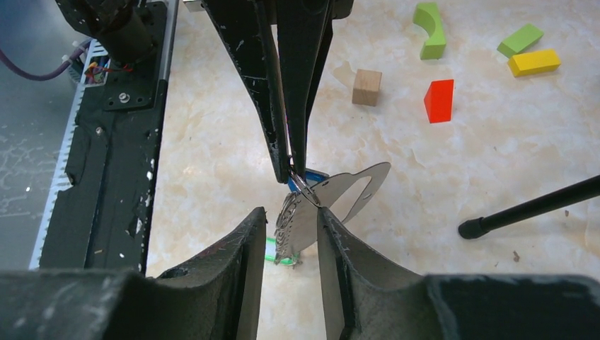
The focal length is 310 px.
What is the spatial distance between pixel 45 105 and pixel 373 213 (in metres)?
0.465

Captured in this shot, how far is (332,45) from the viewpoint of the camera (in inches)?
16.72

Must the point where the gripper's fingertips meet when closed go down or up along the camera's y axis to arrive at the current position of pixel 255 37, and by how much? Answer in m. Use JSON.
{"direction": "up", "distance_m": 0.065}

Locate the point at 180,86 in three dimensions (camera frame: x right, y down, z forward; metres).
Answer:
(-0.166, -0.118, 0.421)

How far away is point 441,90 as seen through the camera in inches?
13.74

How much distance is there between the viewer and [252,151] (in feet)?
1.222

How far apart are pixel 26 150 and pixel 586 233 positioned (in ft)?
2.152

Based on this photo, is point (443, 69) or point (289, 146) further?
point (443, 69)

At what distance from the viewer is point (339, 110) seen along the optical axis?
383 mm

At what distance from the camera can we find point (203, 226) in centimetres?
34.1

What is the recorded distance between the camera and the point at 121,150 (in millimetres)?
386

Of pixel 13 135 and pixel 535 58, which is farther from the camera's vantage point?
pixel 13 135

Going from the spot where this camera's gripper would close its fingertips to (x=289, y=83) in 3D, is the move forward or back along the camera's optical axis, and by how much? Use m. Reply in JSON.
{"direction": "back", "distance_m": 0.037}

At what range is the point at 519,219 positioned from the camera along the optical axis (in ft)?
0.849

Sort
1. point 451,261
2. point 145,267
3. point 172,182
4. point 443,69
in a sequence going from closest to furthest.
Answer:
point 451,261 < point 145,267 < point 172,182 < point 443,69

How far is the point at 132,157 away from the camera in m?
0.381

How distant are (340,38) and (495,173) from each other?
26.4cm

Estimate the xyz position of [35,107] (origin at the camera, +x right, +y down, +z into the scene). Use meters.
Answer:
(-0.370, -0.091, 0.423)

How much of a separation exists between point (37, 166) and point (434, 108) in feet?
1.628

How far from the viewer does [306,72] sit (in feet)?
0.360

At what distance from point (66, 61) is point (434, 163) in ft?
1.724

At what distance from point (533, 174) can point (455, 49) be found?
187mm

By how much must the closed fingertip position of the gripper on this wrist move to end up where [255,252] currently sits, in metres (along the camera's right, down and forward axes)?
(-0.011, 0.006, -0.047)

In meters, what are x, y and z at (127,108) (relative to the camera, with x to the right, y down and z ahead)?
(-0.229, -0.085, 0.404)

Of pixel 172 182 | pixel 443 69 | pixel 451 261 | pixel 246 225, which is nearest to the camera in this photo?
pixel 246 225

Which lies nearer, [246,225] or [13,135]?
[246,225]

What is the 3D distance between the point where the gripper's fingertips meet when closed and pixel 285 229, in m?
0.030
